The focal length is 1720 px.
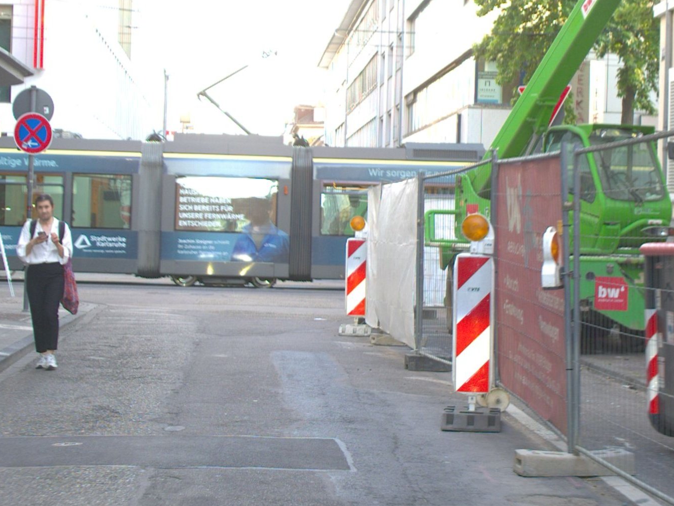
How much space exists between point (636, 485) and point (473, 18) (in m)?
44.1

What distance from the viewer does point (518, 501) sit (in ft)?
31.5

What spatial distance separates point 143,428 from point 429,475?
2.57m

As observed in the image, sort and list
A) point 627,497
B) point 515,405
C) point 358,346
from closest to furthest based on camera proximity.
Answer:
1. point 627,497
2. point 515,405
3. point 358,346

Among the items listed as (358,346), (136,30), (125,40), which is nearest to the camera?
(358,346)

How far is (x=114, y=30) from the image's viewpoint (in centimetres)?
5557

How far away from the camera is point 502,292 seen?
1277cm

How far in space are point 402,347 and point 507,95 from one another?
30.7m

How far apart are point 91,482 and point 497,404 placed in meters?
5.05

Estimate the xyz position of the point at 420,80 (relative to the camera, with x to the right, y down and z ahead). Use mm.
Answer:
(3389, -6979, 70013)

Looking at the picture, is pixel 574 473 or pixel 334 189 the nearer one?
pixel 574 473

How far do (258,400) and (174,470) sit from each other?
12.8 ft

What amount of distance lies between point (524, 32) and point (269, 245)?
10.3m

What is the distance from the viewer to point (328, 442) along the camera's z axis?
11670 mm

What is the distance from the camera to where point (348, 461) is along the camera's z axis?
10.7 meters

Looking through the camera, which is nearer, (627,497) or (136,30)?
(627,497)

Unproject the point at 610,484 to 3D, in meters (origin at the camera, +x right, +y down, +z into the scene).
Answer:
(1.63, 1.37, 10.31)

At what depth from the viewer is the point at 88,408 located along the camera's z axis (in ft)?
42.8

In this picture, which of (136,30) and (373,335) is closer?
(373,335)

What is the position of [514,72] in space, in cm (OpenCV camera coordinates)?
(520, -524, 5052)

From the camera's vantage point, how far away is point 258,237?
3897cm

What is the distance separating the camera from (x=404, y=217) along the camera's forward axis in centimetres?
1951

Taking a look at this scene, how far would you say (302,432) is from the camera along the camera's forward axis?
39.9ft
